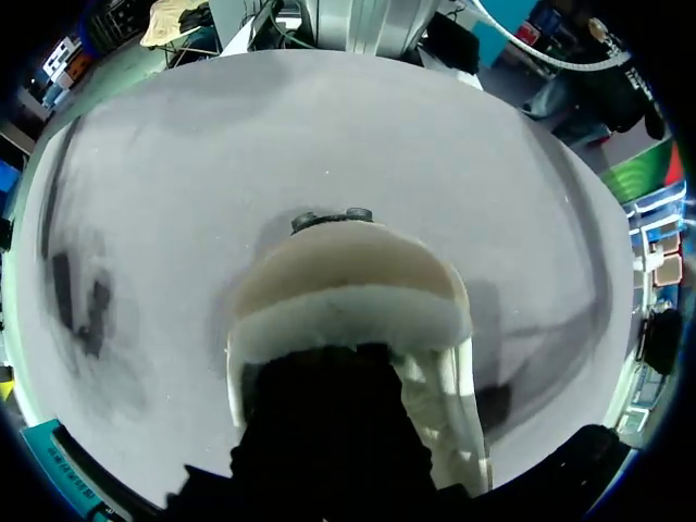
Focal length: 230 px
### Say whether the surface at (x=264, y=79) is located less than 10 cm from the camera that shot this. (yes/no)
no

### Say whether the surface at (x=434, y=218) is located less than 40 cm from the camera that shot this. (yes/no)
yes

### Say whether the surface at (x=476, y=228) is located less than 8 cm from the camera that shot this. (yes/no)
no

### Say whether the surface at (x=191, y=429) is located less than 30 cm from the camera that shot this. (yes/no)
yes

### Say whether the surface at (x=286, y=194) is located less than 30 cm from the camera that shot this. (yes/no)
yes

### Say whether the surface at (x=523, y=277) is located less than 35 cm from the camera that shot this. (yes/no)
yes

